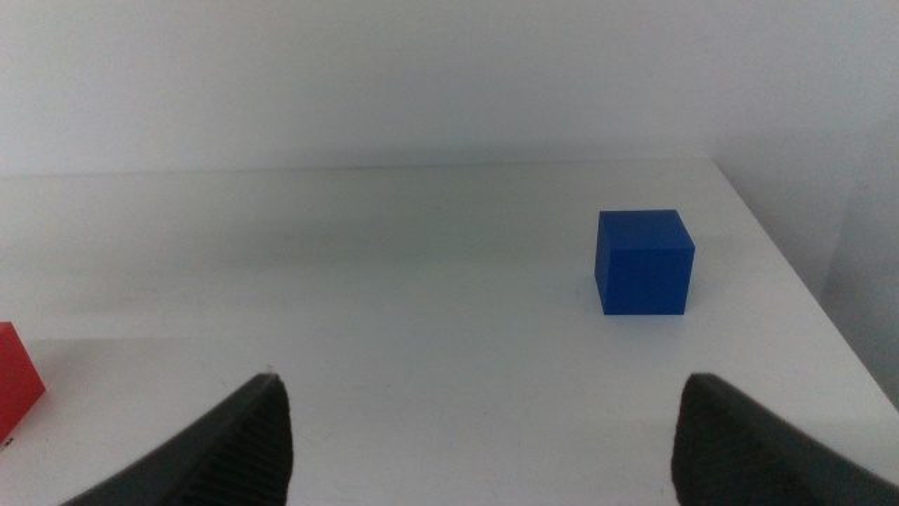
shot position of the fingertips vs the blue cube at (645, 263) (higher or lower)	lower
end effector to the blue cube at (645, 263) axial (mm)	265
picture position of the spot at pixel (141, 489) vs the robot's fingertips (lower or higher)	lower
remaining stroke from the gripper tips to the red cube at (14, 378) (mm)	201
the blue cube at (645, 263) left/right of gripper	right
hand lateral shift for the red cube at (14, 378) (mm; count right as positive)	-245
